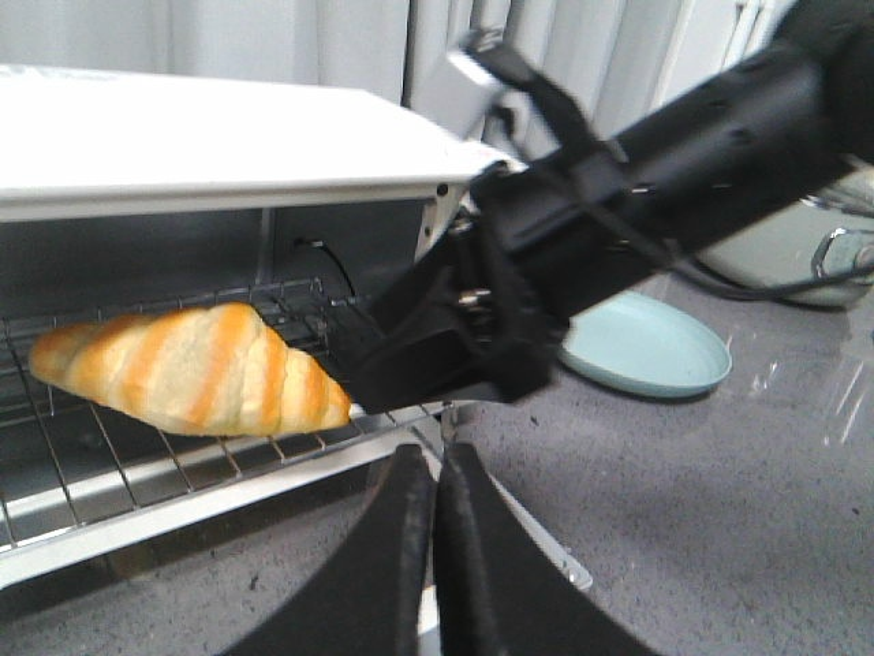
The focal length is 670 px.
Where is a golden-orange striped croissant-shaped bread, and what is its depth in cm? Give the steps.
Location: (193, 372)
Edges: (36, 376), (318, 365)
Apparent size = √((318 - 36)² + (376 - 365)²) = 282 px
Actual size ≈ 13.8 cm
Distance = focal length × actual size / apparent size = 670 × 13.8 / 282 = 32.8 cm
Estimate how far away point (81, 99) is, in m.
0.37
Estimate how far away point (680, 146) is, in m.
0.24
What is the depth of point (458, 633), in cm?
7.0
